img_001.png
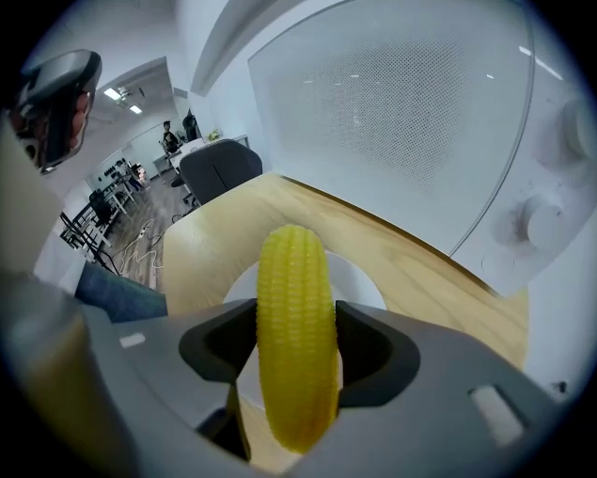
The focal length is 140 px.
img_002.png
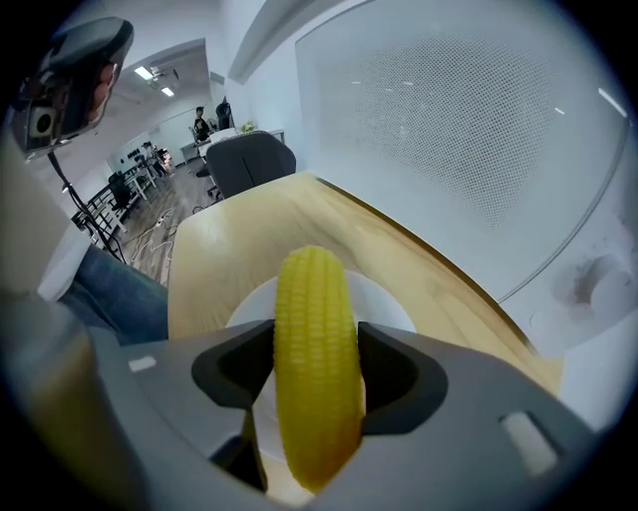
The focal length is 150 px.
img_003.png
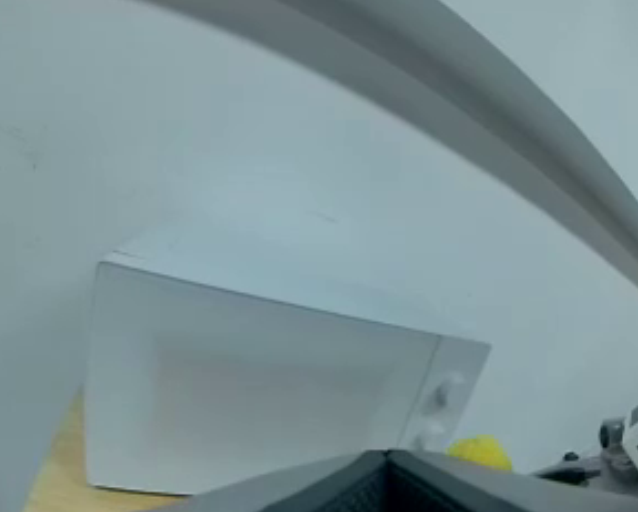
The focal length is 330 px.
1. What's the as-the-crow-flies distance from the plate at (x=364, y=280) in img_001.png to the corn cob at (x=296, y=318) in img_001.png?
Estimated: 3 in.
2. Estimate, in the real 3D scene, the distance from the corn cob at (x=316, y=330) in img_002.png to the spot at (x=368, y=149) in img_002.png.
I'd say 7 in.
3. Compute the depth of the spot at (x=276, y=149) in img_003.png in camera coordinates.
Depth: 24 in.
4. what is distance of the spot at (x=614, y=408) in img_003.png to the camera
I'd say 51 in.
